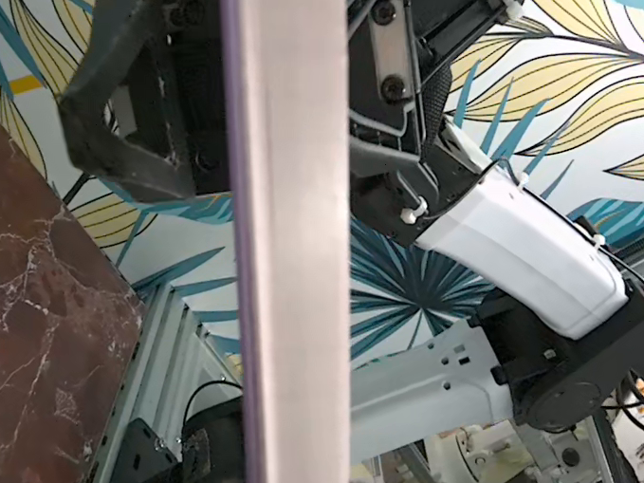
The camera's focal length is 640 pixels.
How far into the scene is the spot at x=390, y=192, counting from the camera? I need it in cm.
It's 30.5 cm away.
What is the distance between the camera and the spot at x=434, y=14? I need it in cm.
It's about 27.3 cm away.
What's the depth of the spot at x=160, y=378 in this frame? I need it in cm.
73.0 cm.
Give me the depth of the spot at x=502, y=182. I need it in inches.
Close to 14.2 in.
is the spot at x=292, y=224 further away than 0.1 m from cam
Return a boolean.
false
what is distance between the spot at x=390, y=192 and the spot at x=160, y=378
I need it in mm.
Around 502 mm, point to point.
